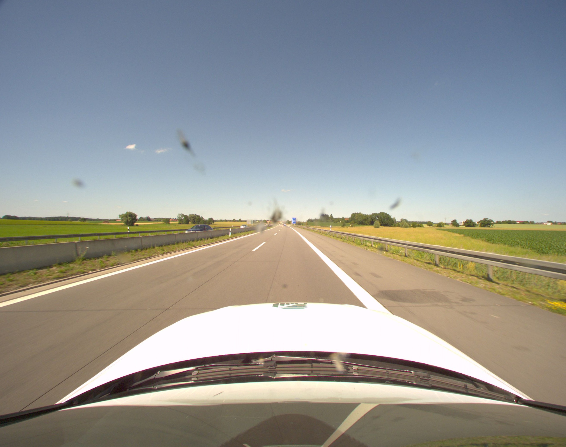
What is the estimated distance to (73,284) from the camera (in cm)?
563

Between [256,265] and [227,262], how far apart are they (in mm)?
1423

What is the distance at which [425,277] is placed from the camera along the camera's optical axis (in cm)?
575

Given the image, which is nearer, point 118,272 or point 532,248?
point 118,272

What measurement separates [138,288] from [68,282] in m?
2.51

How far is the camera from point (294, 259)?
8975 mm

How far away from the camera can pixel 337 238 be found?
20190mm

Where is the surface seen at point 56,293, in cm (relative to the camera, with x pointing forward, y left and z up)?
(499, 544, -166)

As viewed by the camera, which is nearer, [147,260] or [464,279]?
[464,279]

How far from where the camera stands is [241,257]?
31.8ft

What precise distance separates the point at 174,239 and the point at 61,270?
8430 mm

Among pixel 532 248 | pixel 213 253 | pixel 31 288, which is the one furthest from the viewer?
pixel 532 248

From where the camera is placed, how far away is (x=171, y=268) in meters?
7.75

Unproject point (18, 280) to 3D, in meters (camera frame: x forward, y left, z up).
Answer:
(5.62, 7.12, -1.53)

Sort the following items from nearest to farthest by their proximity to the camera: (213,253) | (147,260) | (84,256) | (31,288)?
(31,288) < (84,256) < (147,260) < (213,253)

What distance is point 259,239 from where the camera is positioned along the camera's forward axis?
2209 cm

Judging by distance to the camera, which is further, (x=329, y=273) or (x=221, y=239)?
(x=221, y=239)

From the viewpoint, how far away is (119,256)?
951 centimetres

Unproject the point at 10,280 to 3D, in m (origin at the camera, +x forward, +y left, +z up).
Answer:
(5.57, 7.27, -1.51)

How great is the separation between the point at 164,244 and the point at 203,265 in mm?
7232

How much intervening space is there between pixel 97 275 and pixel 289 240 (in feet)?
46.4

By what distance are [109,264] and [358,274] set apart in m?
9.14

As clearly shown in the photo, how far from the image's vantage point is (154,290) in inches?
196
